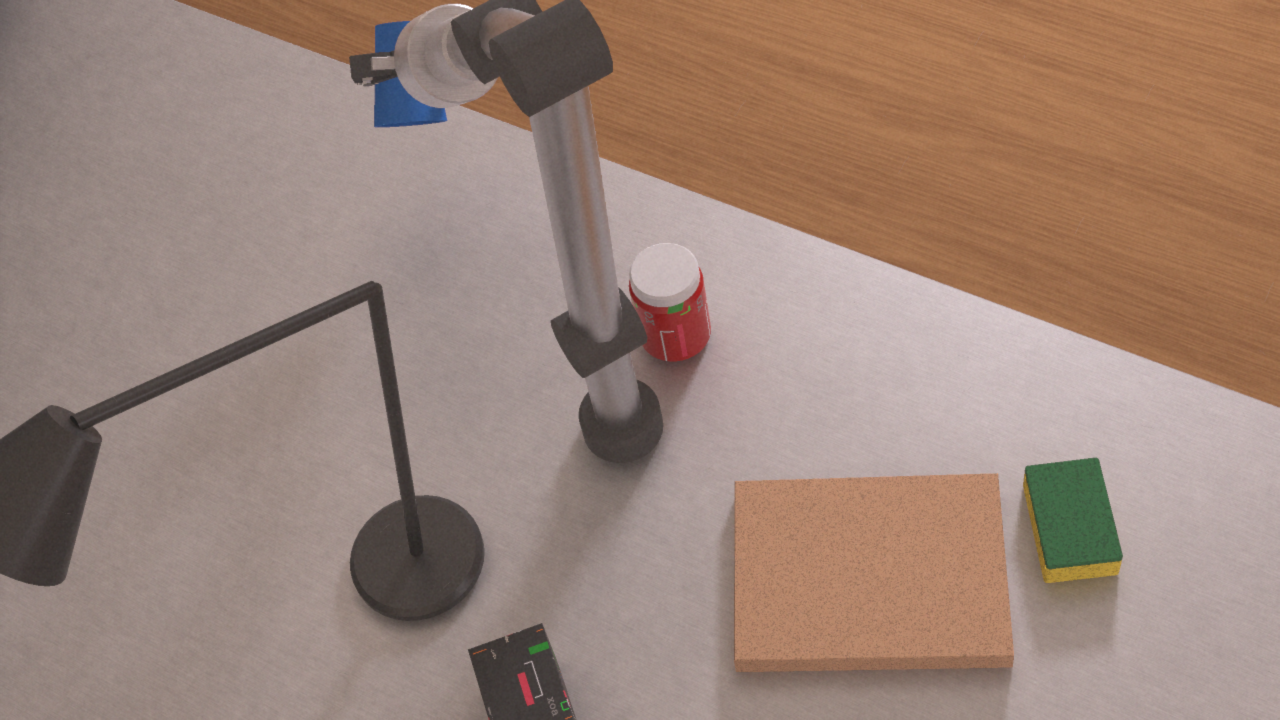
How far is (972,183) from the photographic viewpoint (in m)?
2.542

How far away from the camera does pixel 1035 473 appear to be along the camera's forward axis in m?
1.479

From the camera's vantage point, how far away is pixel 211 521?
1589 mm

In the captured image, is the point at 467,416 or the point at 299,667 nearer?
the point at 299,667

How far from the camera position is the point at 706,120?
2.666m

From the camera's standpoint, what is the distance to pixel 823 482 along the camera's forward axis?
1508 millimetres

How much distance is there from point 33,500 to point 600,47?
0.452 metres

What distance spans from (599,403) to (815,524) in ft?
0.689

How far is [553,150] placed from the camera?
119.0 centimetres

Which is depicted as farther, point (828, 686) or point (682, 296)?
point (682, 296)

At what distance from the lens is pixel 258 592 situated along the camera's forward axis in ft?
5.064

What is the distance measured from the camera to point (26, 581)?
1105mm

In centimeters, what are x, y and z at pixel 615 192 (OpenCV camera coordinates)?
(-2.4, -16.4, 173.8)

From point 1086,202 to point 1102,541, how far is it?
1.152 metres

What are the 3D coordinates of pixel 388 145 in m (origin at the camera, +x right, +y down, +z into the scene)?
(-0.256, -0.219, 1.807)

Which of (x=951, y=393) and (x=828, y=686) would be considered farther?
(x=951, y=393)

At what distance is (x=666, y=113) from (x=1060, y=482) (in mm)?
1338
